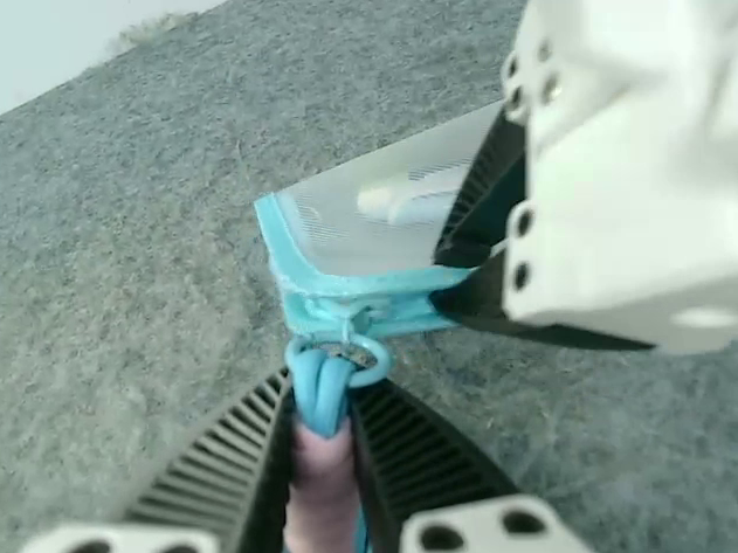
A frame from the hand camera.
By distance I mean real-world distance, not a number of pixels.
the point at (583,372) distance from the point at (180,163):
10 in.
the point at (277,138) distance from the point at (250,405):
9 in.
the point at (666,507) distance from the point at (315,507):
5 in.
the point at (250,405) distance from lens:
4 in.
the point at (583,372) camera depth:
8 in.
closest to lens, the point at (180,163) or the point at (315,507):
The point at (315,507).
